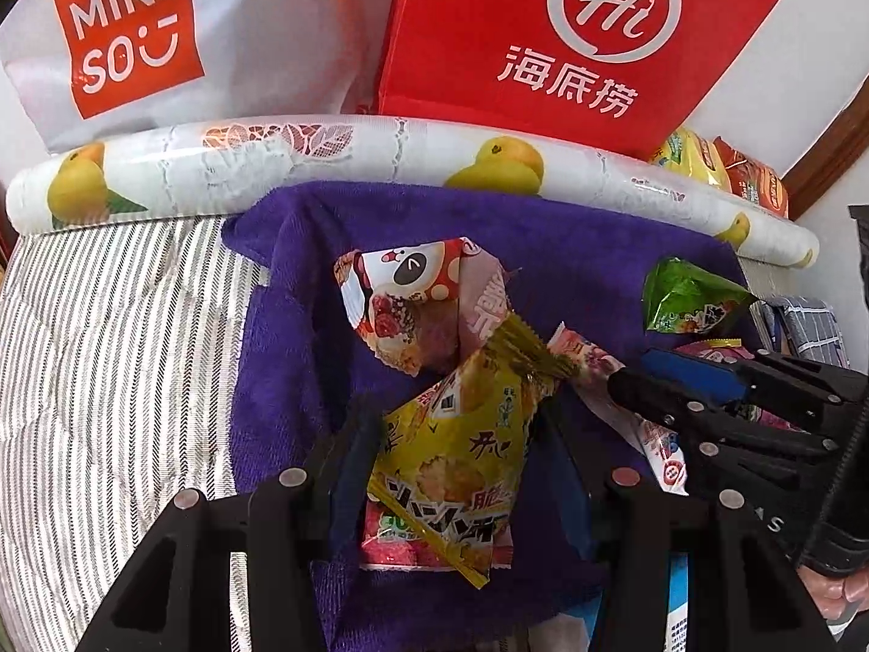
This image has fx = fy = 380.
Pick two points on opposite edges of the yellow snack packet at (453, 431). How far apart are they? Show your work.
True span ≈ 4.0 cm
Endpoints: (398, 408), (524, 462)
Span in pixels = √((524 - 398)² + (462 - 408)²) = 137 px
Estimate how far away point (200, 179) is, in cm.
14.7
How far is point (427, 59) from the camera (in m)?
0.179
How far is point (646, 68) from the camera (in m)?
0.183
